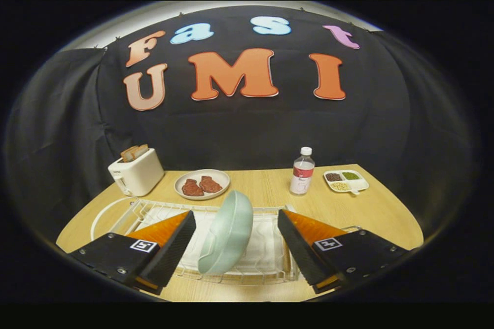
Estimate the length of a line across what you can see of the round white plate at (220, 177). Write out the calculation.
Real size: about 20.2 cm
Edge pixels: (174, 187), (229, 182)
Size in pixels = sqrt((229 - 174)^2 + (187 - 182)^2) = 55 px
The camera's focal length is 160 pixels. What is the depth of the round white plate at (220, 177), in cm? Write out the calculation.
Distance from the camera = focal length * real size / size in pixels = 160 * 20.2 / 55 = 58.8 cm
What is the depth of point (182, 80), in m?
0.605
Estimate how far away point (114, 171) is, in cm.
44.4
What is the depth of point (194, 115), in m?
0.664
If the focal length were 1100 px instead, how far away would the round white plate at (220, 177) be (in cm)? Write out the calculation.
Distance from the camera = focal length * real size / size in pixels = 1100 * 20.2 / 55 = 404.0 cm
